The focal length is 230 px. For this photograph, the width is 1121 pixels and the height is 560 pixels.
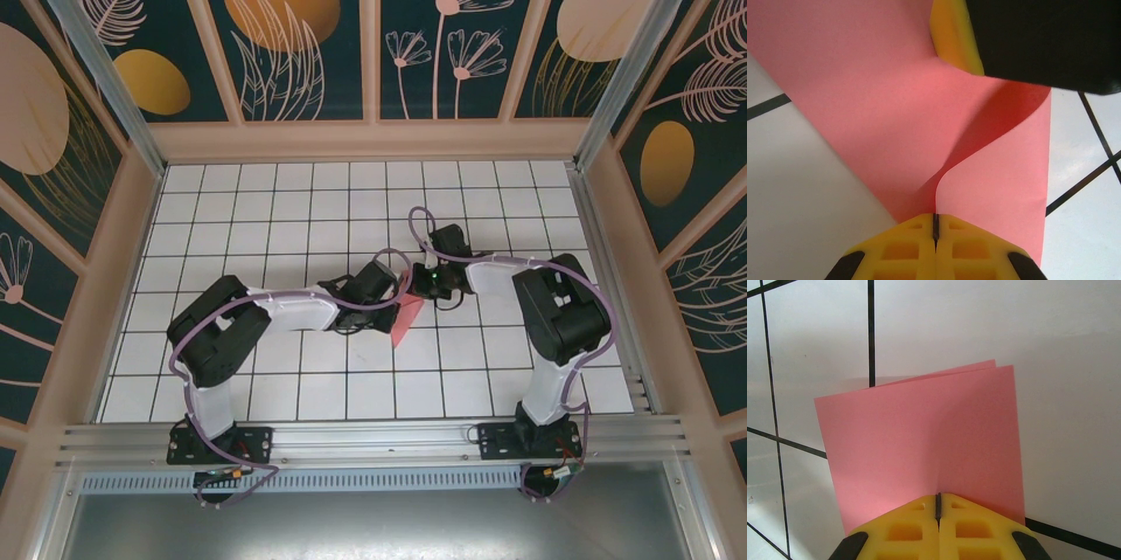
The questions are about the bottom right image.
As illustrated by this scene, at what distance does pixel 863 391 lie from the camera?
0.350ft

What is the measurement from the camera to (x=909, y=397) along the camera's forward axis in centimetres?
9.4

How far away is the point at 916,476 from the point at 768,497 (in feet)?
0.542

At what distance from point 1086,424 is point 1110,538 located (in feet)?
0.110

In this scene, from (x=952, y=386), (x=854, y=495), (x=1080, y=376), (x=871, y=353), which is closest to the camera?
(x=1080, y=376)

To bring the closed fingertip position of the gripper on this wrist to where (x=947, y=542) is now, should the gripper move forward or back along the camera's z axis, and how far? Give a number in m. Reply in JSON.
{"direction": "back", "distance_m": 0.034}

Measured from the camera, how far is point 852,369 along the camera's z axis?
0.112m

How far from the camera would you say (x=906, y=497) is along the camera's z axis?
0.104 m

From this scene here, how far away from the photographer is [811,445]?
143mm

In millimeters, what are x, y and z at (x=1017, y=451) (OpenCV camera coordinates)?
(27, 10, 76)

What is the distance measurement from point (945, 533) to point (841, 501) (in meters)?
0.093

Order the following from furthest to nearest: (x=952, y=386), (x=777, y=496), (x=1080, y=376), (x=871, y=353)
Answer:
1. (x=777, y=496)
2. (x=871, y=353)
3. (x=952, y=386)
4. (x=1080, y=376)

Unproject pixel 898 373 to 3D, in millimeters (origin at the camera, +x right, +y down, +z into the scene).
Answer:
(-15, -21, 97)

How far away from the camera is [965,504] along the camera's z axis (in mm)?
80

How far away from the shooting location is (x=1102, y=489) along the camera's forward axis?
64mm

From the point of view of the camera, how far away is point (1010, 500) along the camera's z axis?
0.079 metres

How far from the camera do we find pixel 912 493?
0.102m

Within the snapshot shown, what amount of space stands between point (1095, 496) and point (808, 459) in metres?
0.152

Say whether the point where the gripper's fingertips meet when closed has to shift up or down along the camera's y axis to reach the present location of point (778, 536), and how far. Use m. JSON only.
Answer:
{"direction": "down", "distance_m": 0.061}

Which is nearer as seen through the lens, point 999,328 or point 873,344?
point 999,328

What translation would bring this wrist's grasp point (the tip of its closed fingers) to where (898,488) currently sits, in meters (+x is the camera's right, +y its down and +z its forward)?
(-0.019, -0.004, 0.013)

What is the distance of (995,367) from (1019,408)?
1.6cm

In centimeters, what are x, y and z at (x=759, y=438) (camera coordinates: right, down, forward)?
(-14.0, 1.3, 18.4)

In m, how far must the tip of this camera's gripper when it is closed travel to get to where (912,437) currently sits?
0.030

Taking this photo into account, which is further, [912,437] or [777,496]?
[777,496]
